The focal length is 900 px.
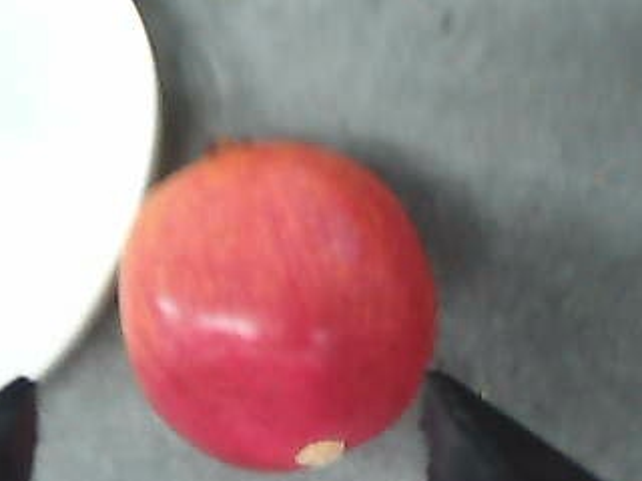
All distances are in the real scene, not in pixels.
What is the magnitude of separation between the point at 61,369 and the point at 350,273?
132 mm

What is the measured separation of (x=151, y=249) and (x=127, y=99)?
10.6 cm

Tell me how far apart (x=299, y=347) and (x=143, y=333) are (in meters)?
0.04

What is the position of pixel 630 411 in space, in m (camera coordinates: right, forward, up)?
(0.074, 0.230, -0.041)

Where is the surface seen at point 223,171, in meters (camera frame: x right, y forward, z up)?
(-0.023, 0.210, 0.016)

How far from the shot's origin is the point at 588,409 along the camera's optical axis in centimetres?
23.3

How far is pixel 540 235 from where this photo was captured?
0.816 feet

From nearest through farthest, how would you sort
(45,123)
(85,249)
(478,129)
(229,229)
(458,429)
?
(458,429) → (229,229) → (478,129) → (85,249) → (45,123)

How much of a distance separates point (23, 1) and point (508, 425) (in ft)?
0.92

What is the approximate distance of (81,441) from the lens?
27.8cm

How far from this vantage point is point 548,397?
237mm

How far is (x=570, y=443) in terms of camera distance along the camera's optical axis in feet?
0.76

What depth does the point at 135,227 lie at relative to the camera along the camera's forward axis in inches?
8.63

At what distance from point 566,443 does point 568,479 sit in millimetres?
142

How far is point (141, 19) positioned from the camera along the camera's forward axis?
0.29 meters

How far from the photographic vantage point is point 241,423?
202 millimetres

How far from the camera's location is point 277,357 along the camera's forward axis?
0.19 meters

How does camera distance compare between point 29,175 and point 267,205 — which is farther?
point 29,175

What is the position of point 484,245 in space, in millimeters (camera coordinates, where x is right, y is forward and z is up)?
(44, 253, -1)

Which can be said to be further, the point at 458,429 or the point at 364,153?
the point at 364,153

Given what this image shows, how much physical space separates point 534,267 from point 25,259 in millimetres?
166

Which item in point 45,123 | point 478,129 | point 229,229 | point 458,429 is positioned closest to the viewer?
point 458,429

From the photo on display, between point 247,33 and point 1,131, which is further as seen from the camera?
point 1,131
